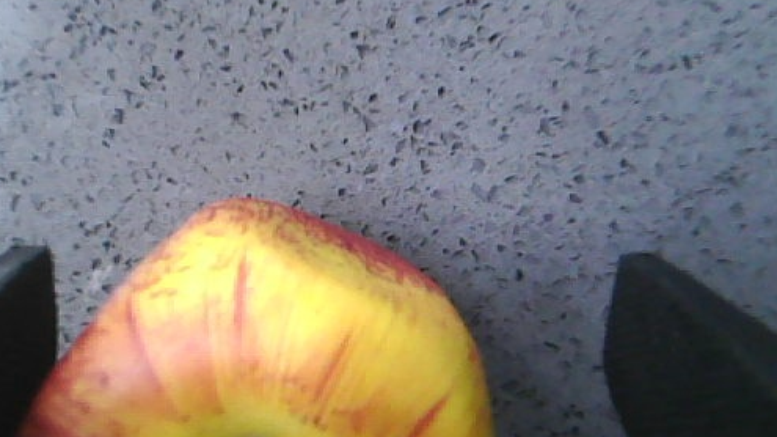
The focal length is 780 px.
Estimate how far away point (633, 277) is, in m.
0.11
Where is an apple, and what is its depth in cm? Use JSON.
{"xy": [275, 365], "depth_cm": 9.5}
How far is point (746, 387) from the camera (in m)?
0.09
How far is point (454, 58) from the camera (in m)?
0.17
